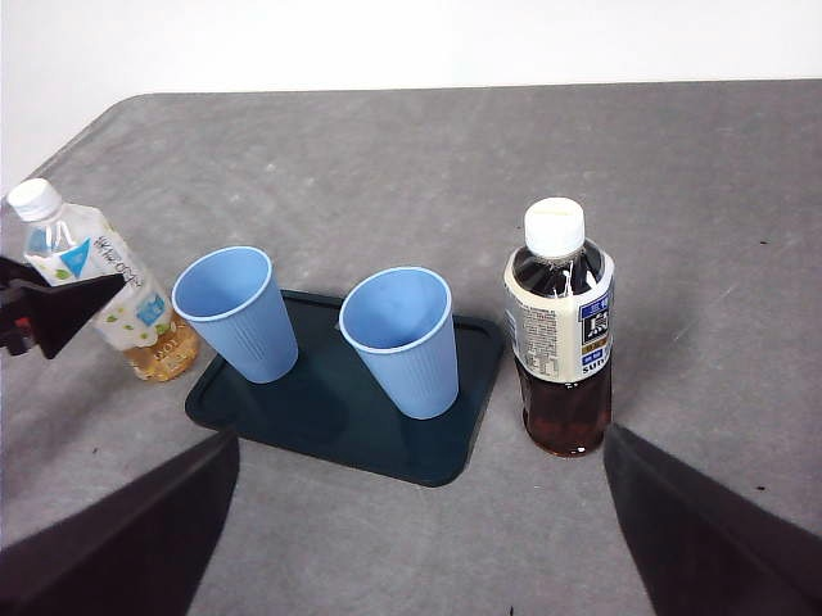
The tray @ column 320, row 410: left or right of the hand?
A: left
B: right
A: left
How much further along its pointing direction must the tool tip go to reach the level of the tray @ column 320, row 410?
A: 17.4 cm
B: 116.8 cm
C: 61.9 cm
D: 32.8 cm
D: 32.8 cm
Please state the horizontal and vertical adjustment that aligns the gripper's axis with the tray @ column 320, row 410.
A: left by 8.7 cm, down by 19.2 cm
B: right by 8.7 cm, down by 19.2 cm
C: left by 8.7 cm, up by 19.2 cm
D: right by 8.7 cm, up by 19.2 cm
A: left by 8.7 cm, down by 19.2 cm
